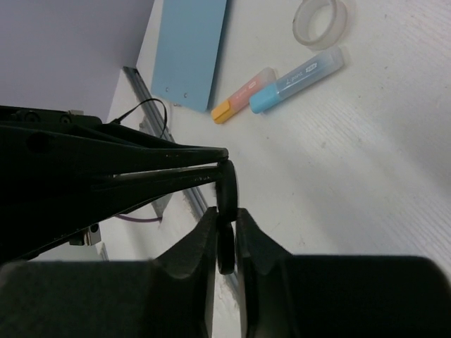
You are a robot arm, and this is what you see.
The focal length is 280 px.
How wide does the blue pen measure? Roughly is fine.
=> 1 in.
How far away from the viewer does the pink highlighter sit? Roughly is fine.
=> 14 in.
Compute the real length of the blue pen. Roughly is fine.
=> 5 in.
